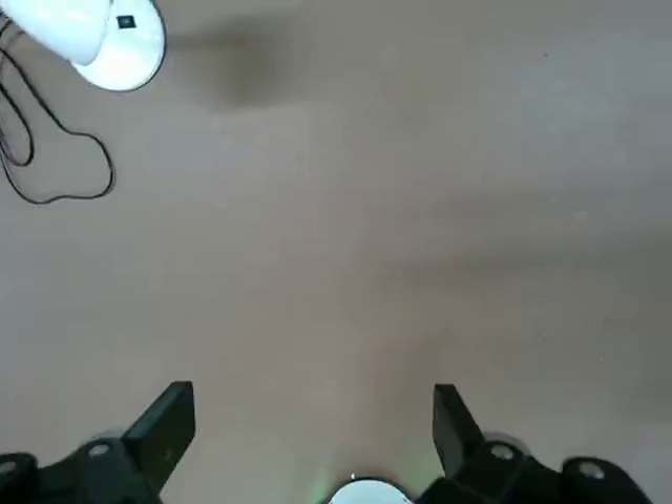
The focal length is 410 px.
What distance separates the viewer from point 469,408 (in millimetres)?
656

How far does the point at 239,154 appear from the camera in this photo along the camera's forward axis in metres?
0.58

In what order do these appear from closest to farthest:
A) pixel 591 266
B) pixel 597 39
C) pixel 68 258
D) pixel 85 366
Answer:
pixel 597 39 → pixel 591 266 → pixel 68 258 → pixel 85 366

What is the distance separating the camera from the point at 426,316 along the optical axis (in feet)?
2.04

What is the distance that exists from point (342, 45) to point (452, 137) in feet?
0.63

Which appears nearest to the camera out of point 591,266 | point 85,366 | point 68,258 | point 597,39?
point 597,39

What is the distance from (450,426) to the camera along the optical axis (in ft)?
0.38

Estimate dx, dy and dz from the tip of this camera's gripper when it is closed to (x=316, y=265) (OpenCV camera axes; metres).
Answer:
(-0.024, -0.040, 0.458)

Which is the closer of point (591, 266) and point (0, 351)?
point (591, 266)

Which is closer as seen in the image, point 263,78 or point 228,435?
point 263,78

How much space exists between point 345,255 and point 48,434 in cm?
61.8

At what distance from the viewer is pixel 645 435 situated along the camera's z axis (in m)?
0.65

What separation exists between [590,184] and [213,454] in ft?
2.41

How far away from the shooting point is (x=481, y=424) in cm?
66.2

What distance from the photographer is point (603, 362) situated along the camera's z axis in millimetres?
624

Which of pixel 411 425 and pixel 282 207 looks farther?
pixel 411 425

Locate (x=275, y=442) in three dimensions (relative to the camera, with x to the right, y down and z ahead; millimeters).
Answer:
(-106, 315, 690)

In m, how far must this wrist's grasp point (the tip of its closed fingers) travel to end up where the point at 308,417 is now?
0.56

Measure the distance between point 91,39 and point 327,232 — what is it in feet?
1.20

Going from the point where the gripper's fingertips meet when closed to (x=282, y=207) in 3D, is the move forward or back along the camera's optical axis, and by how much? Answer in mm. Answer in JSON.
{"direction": "forward", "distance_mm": 440}

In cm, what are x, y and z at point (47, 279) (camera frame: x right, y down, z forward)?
(-46.2, 3.5, 64.3)

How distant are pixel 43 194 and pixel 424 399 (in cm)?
67.1

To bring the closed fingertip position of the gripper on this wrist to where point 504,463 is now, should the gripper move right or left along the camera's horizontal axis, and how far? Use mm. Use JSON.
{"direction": "right", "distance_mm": 46}

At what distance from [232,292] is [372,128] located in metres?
0.32

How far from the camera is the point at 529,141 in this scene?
1.821 feet

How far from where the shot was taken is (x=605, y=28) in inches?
20.41

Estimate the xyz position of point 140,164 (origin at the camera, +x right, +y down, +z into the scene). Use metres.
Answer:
(-0.289, -0.137, 0.592)
